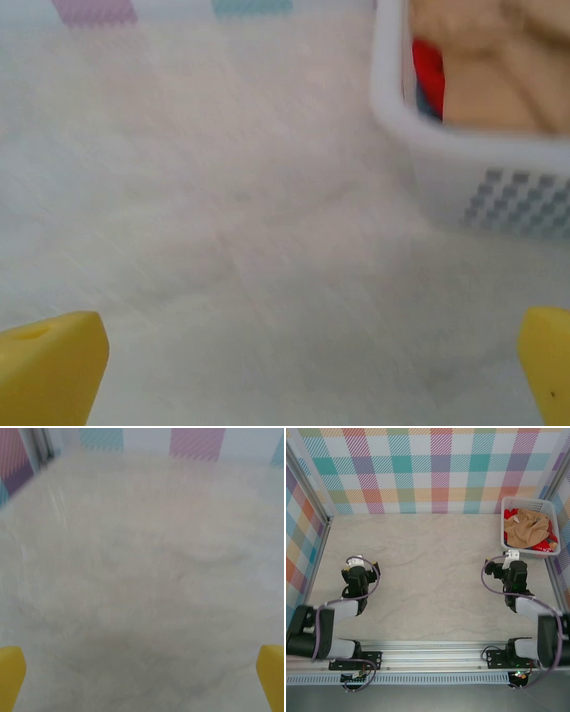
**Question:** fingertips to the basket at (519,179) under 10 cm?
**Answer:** No.

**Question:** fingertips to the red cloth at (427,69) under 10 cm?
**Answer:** No.

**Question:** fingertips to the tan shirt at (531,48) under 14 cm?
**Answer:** No.

